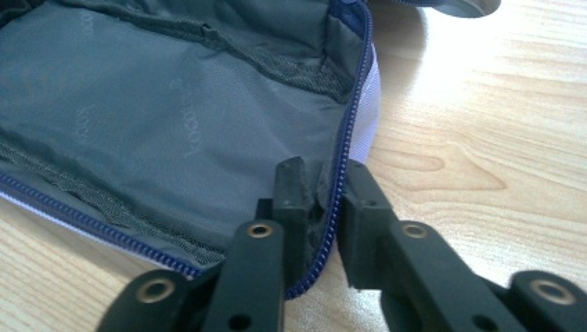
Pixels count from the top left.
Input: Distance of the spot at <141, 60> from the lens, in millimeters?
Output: 142 millimeters
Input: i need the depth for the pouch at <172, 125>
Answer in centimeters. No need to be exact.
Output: 11 centimeters
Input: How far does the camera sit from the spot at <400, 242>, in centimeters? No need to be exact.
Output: 7 centimeters
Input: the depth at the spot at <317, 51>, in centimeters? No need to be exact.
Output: 14 centimeters
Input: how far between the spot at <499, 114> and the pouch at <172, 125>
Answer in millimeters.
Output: 147 millimeters
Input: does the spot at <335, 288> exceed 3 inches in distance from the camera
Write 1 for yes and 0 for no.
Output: 1
